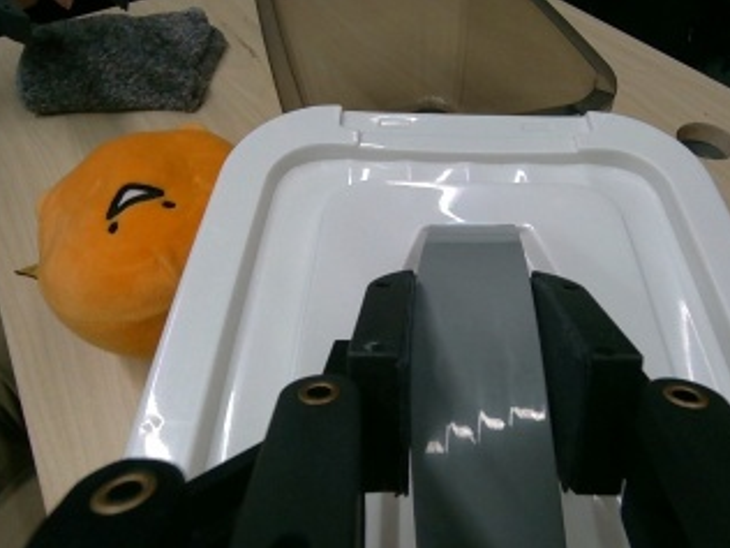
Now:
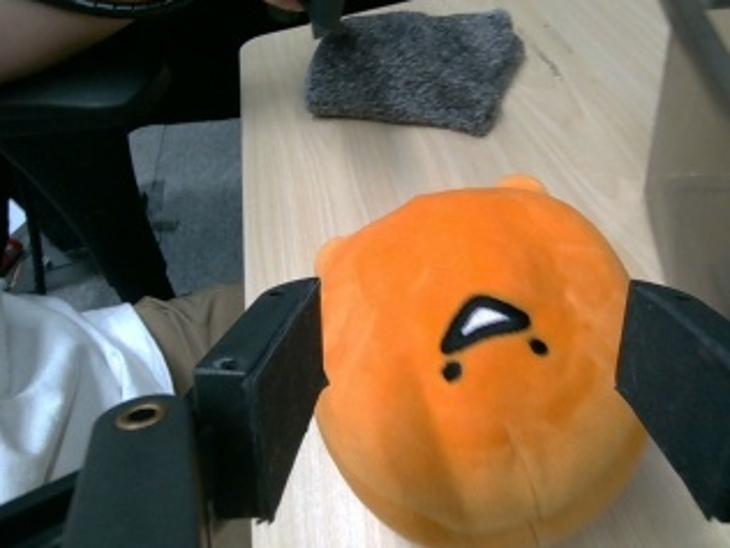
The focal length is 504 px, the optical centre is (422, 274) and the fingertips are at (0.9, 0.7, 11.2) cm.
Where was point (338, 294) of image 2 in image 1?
[48, 219]
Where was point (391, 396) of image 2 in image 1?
[80, 254]
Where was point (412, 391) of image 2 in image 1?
[91, 246]
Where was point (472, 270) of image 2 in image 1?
[125, 171]
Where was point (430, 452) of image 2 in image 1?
[106, 274]
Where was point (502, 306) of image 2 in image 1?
[143, 187]
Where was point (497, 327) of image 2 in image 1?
[139, 198]
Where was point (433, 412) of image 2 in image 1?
[104, 252]
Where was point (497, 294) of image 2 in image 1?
[140, 180]
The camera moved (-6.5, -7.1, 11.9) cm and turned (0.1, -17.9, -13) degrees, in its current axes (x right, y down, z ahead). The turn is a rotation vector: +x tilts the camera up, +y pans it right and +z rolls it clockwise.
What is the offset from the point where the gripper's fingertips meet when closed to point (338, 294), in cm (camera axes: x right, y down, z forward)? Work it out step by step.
In image 1: (48, 219)
Lens distortion: small
Without the rotation = (48, 219) rotated by (-0.1, 17.9, 13) degrees = (268, 174)
Parallax in y = 174 - 294 = -120 px
Pixels from centre = 174 - 274 = -100 px
Depth = (focal length × move down - pixels from centre × move ahead) / parallax = (504 × (-7.1) - (-100) × 11.9) / (-120) = (-3578.4 - (-1190)) / (-120) = -2388.4 / (-120) = 19.9 cm
Right of the camera = (x - centre x) × depth / focal length = (338 - 422) × 19.9 / 504 = -3.3 cm
Down from the camera = (y - centre y) × depth / focal length = (294 - 274) × 19.9 / 504 = 0.8 cm
Offset = (right, down, depth) - fingertips = (-3.3, 0.8, 19.9) - (0.9, 0.7, 11.2) = (-4.2, 0.1, 8.7) cm
Is that point where the fingertips would close? no
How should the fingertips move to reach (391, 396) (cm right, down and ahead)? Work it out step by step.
In image 1: (80, 254)
Lens distortion: small
Without the rotation = (80, 254) rotated by (-0.1, 17.9, 13) degrees = (285, 208)
Parallax in y = 208 - 396 = -188 px
Pixels from centre = 208 - 274 = -66 px
Depth = (focal length × move down - pixels from centre × move ahead) / parallax = (504 × (-7.1) - (-66) × 11.9) / (-188) = (-3578.4 - (-785.4)) / (-188) = -2793 / (-188) = 14.9 cm
Right of the camera = (x - centre x) × depth / focal length = (391 - 422) × 14.9 / 504 = -0.9 cm
Down from the camera = (y - centre y) × depth / focal length = (396 - 274) × 14.9 / 504 = 3.6 cm
Offset = (right, down, depth) - fingertips = (-0.9, 3.6, 14.9) - (0.9, 0.7, 11.2) = (-1.8, 2.9, 3.7) cm
Is that point where the fingertips would close? no
